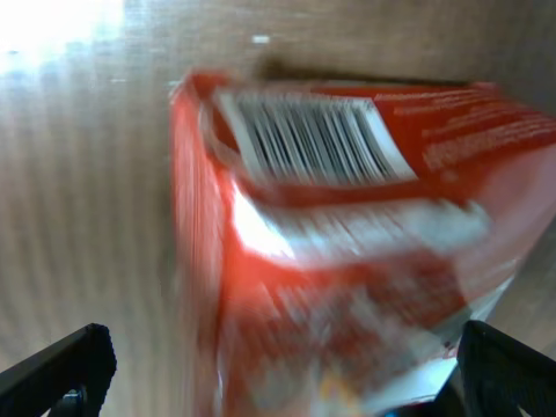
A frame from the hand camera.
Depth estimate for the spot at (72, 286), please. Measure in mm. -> 120 millimetres
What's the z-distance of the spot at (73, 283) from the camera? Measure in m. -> 0.119 metres
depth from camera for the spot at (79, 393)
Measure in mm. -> 82 millimetres
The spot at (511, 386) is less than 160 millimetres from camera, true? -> Yes
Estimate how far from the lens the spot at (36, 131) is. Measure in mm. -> 90 millimetres
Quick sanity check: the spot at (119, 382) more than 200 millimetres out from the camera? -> No
